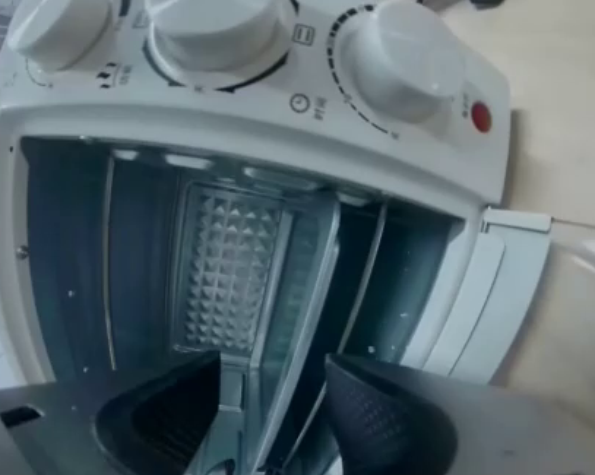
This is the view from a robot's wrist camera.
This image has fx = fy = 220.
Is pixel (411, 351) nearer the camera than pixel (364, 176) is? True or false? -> False.
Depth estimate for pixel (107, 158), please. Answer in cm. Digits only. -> 10.9
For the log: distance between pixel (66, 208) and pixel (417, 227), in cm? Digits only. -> 21.5
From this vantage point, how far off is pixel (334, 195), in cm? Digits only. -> 13.0
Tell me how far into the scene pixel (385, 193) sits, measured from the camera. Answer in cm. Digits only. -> 8.7
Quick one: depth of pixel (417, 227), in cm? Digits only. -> 13.1
